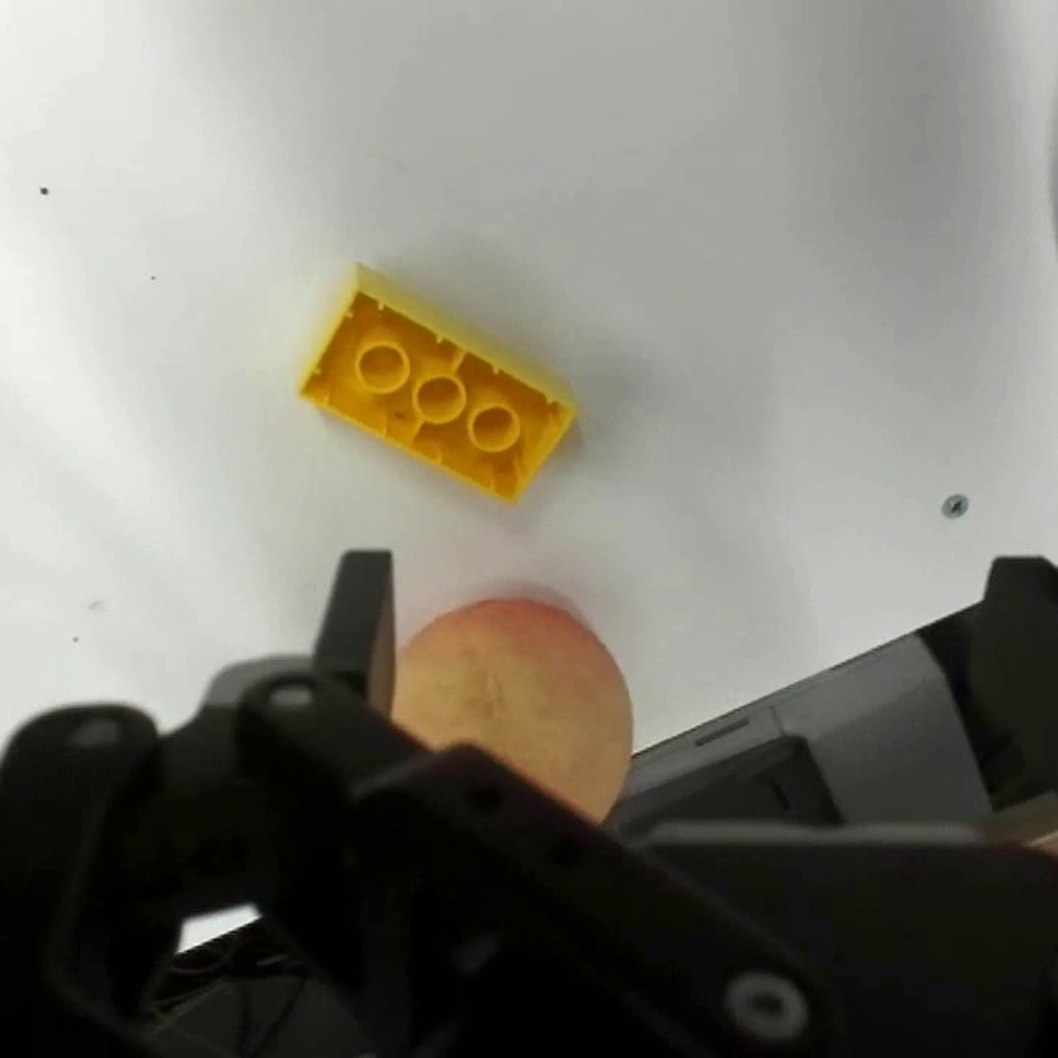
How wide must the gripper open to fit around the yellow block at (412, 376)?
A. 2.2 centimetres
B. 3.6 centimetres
B. 3.6 centimetres

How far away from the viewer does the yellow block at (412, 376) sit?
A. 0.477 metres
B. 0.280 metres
B. 0.280 metres

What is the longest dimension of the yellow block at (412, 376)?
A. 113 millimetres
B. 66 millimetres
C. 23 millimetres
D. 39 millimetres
B. 66 millimetres

